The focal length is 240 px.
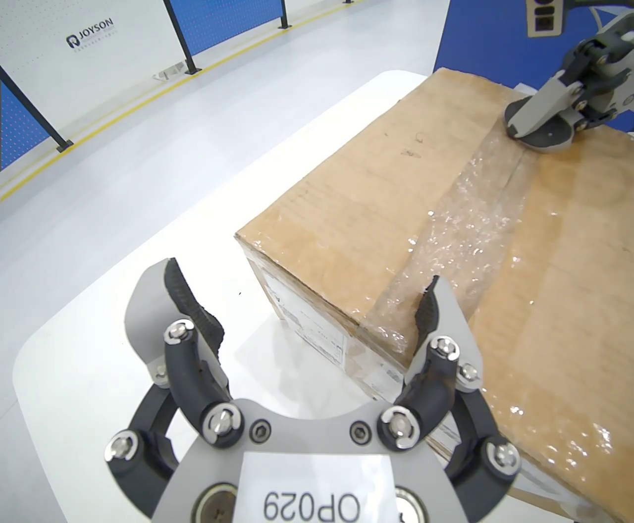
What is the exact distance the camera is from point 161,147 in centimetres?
164.7

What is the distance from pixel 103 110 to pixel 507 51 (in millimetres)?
2803

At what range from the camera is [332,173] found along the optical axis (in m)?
0.173

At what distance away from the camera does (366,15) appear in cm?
276.1

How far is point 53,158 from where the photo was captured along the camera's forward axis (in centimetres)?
174.6

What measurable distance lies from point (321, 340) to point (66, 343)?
0.344m

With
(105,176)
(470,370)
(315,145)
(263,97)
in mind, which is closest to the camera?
(470,370)

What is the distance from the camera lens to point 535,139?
17.6 cm

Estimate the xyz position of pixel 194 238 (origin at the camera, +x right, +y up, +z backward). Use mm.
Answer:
(-175, 44, -363)

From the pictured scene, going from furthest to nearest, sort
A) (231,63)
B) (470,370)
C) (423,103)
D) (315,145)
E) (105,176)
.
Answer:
(231,63)
(105,176)
(315,145)
(423,103)
(470,370)

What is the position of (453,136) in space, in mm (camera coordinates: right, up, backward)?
(121, 108, -191)

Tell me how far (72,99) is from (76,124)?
0.191 meters

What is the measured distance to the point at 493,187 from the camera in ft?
0.527

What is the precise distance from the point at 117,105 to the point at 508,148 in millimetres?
2917

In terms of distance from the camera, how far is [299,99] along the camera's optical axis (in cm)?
182.5

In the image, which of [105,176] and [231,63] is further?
[231,63]

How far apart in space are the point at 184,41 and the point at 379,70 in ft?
6.015

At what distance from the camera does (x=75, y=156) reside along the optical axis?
1.724 metres

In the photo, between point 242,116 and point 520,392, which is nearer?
point 520,392

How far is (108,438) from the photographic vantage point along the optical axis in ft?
0.762

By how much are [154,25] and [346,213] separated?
116.71 inches

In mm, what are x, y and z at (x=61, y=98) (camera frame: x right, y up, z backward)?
(-1934, 1318, -1649)
